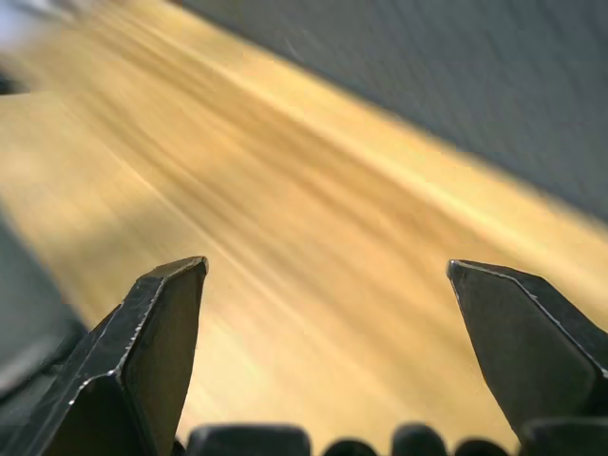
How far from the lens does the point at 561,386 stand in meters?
0.06

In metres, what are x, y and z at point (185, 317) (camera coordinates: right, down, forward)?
(-0.026, 0.021, 0.085)

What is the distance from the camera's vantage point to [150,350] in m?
0.07

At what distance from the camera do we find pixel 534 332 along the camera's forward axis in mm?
71

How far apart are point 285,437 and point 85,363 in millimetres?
34

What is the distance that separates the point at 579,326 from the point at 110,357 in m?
0.08

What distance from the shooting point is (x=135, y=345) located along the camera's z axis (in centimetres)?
6.2

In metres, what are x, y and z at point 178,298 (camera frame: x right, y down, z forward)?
(-0.026, 0.015, 0.080)

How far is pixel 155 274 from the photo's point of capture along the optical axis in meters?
0.08

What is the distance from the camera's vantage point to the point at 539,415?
70 millimetres

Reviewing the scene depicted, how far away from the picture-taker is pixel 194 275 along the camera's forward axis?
0.314 feet

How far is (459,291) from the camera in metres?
0.10

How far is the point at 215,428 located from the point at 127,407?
1.6cm

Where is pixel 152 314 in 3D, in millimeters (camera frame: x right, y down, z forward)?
(-27, 16, 68)

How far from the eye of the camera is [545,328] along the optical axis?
0.07m
